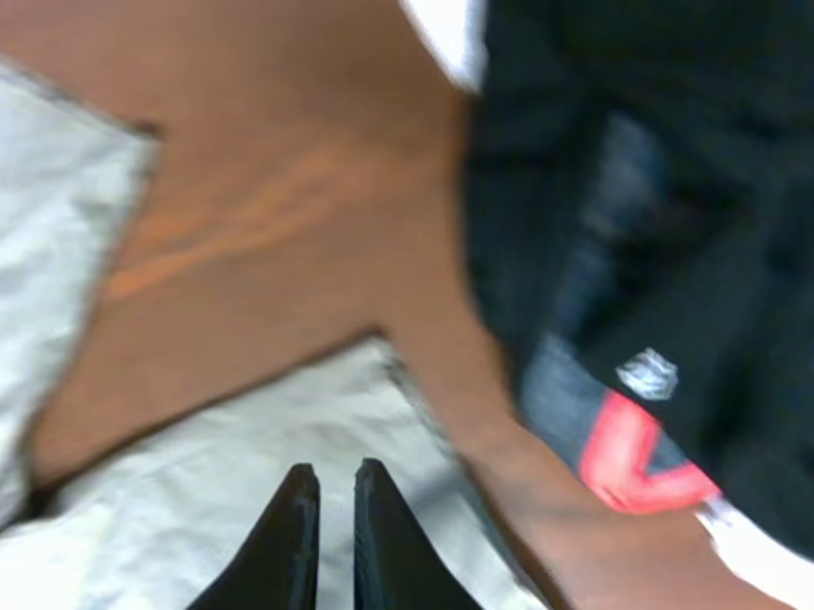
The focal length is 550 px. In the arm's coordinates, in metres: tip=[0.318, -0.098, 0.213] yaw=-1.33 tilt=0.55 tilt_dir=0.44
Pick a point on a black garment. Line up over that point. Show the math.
Black garment: at (747, 77)
Where the gripper would land: (385, 404)
Offset right in the image ≈ 0.173 m
Offset up in the image ≈ 0.158 m
Image right, in the arm's axes = (cos(yaw), sin(yaw)) = (cos(-1.33), sin(-1.33)) = (0.238, -0.971)
Image up, in the arm's axes = (-sin(yaw), cos(yaw)) = (0.971, 0.238)
Move = offset right × image right + offset up × image up = 0.173 × (0.238, -0.971) + 0.158 × (0.971, 0.238) = (0.195, -0.130) m
New position = tip + move = (0.318, -0.098) + (0.195, -0.130) = (0.513, -0.228) m
Length of the move = √(0.195² + (-0.130)²) = 0.234 m
Already lined up (within 0.02 m)? 0.234 ≥ 0.02, so no
